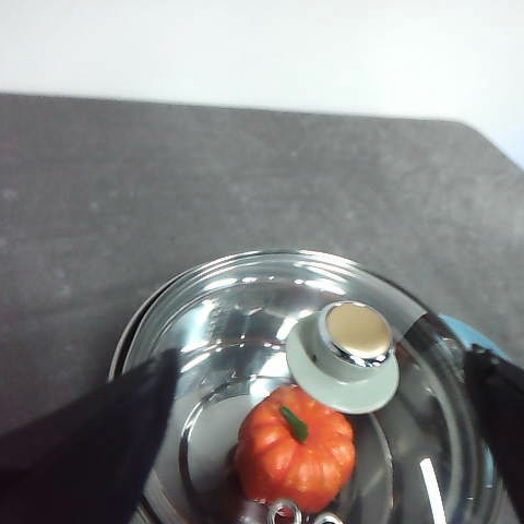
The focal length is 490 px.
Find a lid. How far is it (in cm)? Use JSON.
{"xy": [231, 310], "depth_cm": 37.9}
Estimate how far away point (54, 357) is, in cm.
40.7
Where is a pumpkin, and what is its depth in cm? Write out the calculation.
Position in the image: (295, 452)
Opposite edges: (242, 422), (342, 485)
Size in the image = sqrt((342 - 242)^2 + (485 - 422)^2) = 118 px
Actual size: about 7.8 cm
Depth = focal length * actual size / size in the image = 490 * 7.8 / 118 = 32.4 cm
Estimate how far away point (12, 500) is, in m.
0.072
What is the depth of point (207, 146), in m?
0.703
